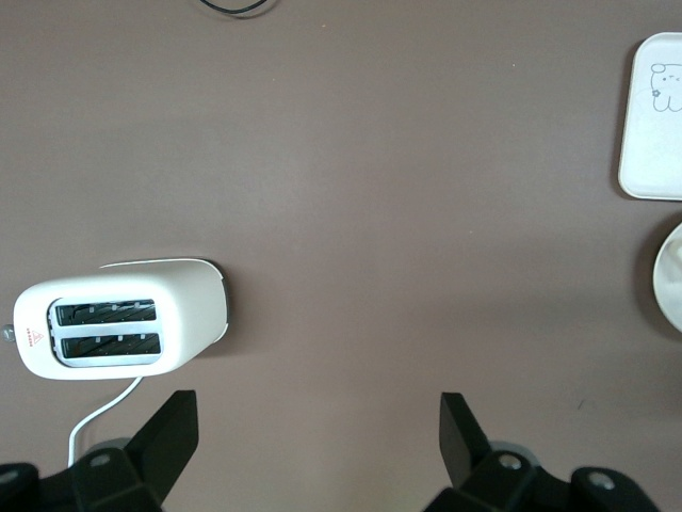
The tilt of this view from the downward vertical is 7°.
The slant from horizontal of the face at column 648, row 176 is 1°.
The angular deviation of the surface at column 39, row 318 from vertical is 82°.
